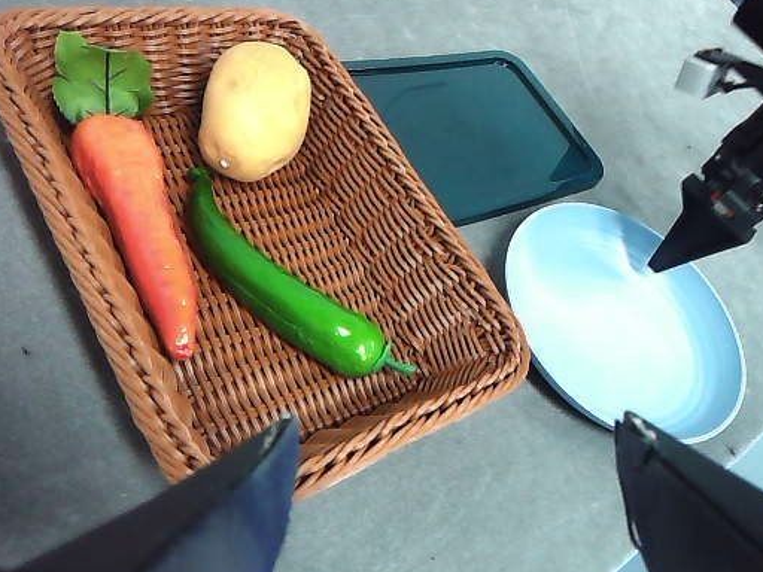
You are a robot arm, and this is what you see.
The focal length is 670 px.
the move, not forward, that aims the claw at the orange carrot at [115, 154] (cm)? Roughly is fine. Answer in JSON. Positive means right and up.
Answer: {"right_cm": -17, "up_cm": 2}
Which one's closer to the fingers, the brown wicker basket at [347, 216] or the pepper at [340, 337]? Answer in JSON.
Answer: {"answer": "pepper"}
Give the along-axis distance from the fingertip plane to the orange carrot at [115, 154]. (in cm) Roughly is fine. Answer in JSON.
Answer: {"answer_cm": 23}
